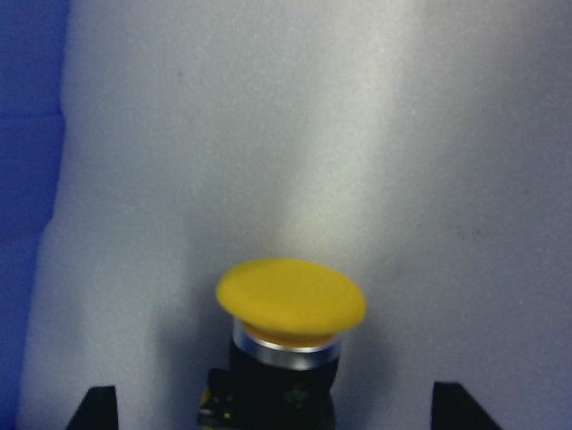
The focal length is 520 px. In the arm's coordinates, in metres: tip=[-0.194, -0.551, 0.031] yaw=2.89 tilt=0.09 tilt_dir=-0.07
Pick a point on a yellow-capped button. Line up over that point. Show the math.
Yellow-capped button: at (291, 311)
Going straight down, the gripper lands at: (271, 397)
Offset right in the picture ≈ 0.006 m
Offset up in the picture ≈ 0.037 m
Picture right, in the arm's axes = (cos(yaw), sin(yaw)) = (cos(2.89), sin(2.89)) = (-0.969, 0.249)
Picture up, in the arm's axes = (-sin(yaw), cos(yaw)) = (-0.249, -0.969)
Move = offset right · picture right + offset up · picture up = 0.006 · (-0.969, 0.249) + 0.037 · (-0.249, -0.969) = (-0.015, -0.034) m
New position = tip + move = (-0.194, -0.551) + (-0.015, -0.034) = (-0.209, -0.585) m
Distance to move = √((-0.015)² + (-0.034)²) = 0.037 m
Already lined up (within 0.02 m)? 0.037 ≥ 0.02, so no
